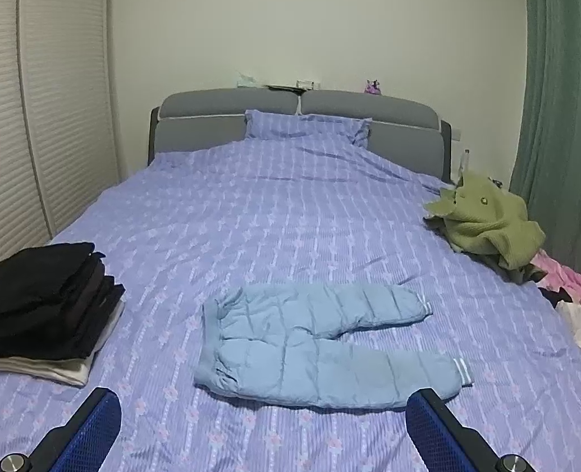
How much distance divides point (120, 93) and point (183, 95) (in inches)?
23.79

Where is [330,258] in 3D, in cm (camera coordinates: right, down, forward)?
(11.1, 6.0, 94.2)

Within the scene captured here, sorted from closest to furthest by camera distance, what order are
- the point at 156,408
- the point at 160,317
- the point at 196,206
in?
the point at 156,408
the point at 160,317
the point at 196,206

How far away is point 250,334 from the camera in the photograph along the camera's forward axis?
63.7 centimetres

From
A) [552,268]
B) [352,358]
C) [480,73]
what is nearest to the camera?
[352,358]

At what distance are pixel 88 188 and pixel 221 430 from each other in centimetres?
208.9

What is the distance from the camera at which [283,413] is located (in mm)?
503

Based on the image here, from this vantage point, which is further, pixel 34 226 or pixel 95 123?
pixel 95 123

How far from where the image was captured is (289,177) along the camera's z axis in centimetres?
155.8

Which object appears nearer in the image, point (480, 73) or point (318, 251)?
point (318, 251)

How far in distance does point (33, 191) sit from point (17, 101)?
0.518 meters

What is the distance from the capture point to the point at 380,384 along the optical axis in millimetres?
554

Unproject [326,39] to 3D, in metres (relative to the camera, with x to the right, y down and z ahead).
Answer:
(0.254, -1.297, 1.994)

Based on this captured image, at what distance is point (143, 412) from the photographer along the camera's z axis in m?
0.492

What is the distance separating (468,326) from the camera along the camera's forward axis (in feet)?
2.379

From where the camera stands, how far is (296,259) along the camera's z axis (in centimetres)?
92.4

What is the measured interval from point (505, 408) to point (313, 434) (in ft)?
1.281

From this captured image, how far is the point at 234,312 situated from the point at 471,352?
1.727ft

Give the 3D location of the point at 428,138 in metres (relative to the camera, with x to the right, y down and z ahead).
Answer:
(0.829, -0.606, 1.914)

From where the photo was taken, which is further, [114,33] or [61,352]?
[114,33]

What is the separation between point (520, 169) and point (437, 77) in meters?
0.819

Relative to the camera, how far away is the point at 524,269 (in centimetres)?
93.6

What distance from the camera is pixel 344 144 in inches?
69.02
